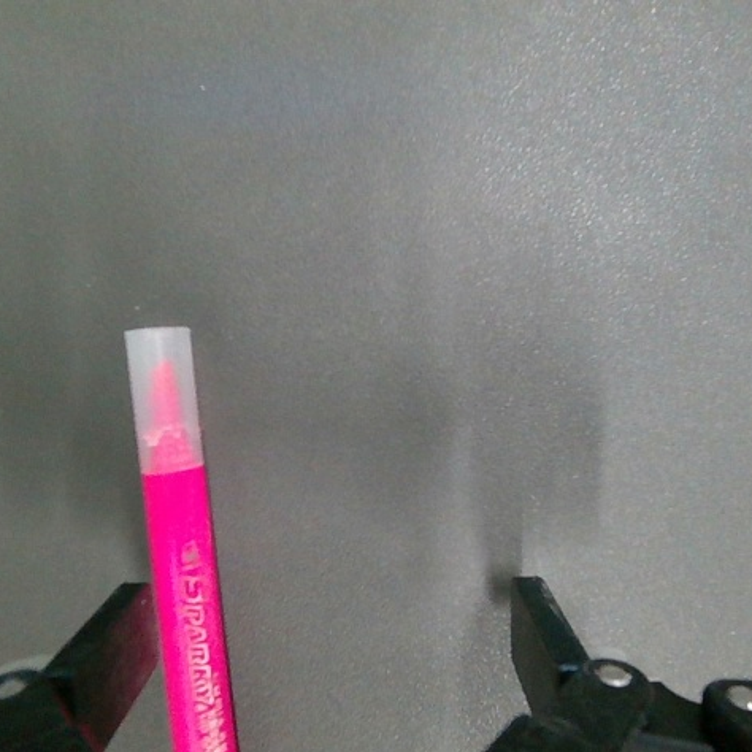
L/R of the pink marker at pixel <181, 532> w.r.t. gripper:
left
the pink marker at pixel <181, 532> depth from viewpoint (centimetres):
14.2
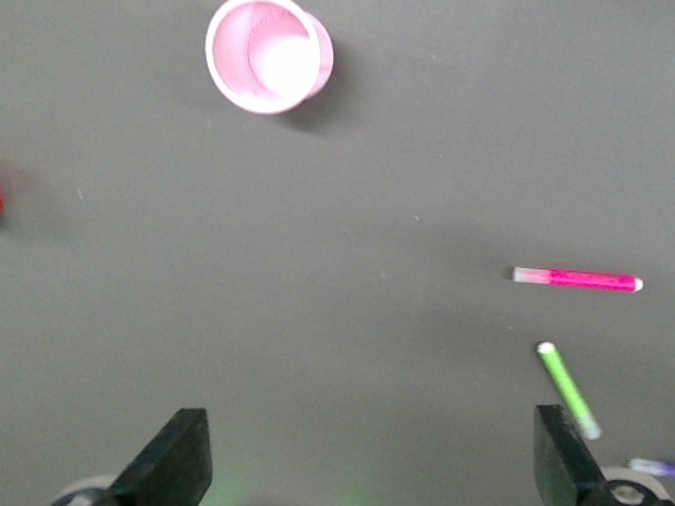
L/R of the pink cup at pixel <268, 49> w.r.t. gripper:
left
the pink cup at pixel <268, 49> depth from viewpoint (centimetres):
52.4
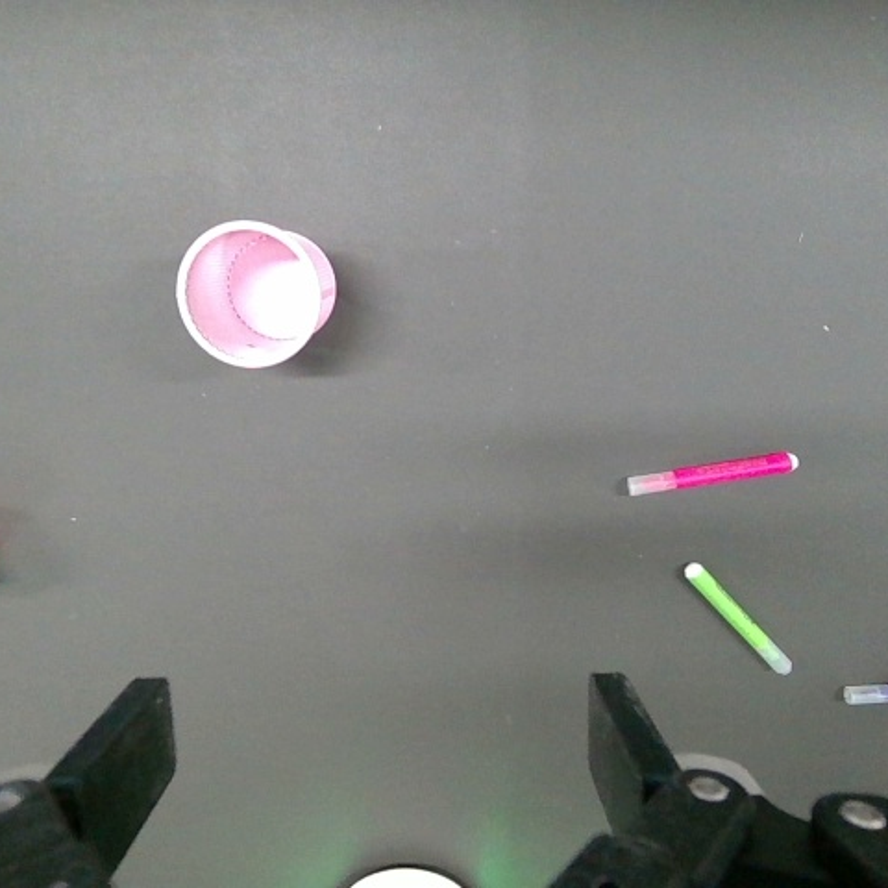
L/R of the pink cup at pixel <258, 285> w.r.t. gripper:
left
the pink cup at pixel <258, 285> depth from viewpoint (centimetres):
53.5
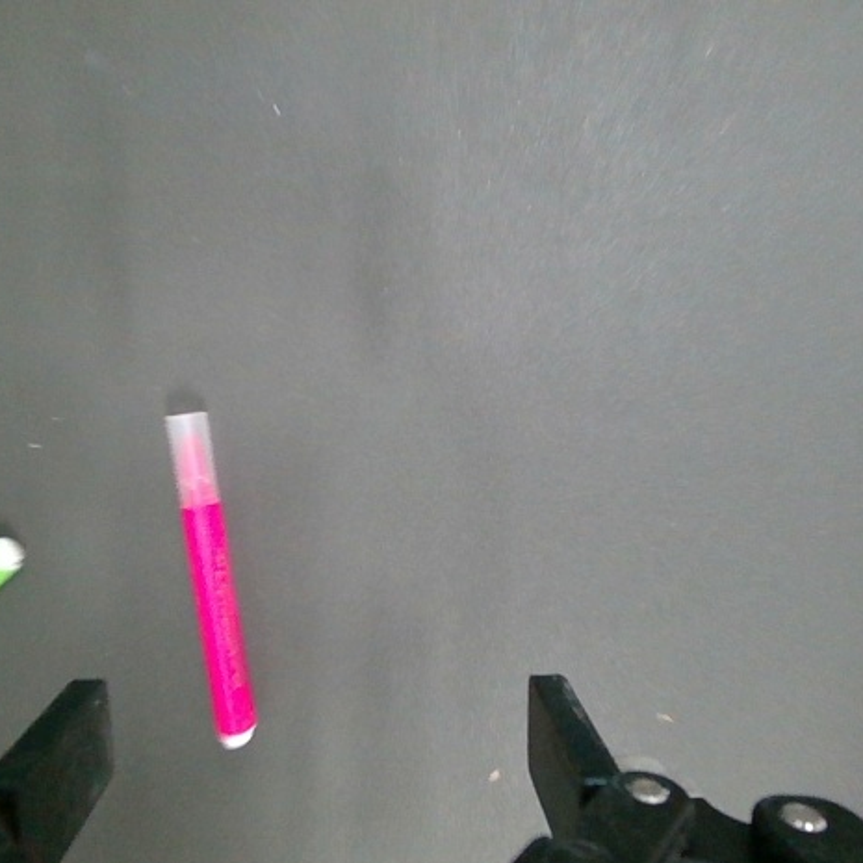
L/R of the pink marker at pixel <206, 539> w.r.t. gripper:
left
the pink marker at pixel <206, 539> depth from viewpoint (centimetres):
27.8
